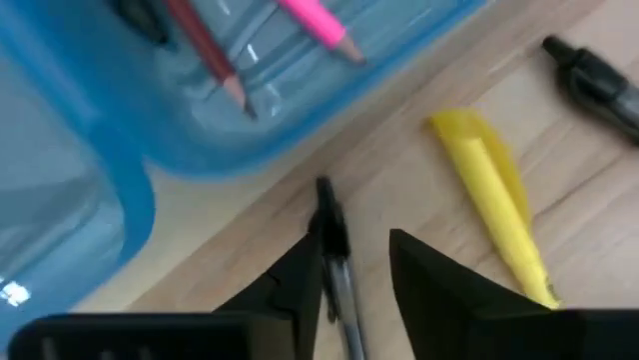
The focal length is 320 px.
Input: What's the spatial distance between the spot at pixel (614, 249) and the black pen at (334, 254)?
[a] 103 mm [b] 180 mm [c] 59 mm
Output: a
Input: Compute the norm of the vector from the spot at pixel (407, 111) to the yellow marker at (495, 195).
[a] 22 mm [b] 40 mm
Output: b
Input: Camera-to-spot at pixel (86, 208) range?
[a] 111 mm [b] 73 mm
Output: a
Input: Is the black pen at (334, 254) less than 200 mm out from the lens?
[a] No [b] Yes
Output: b
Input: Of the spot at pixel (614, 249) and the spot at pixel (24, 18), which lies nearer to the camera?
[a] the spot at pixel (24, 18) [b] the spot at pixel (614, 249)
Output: a
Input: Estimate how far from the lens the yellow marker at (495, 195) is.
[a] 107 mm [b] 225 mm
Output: a
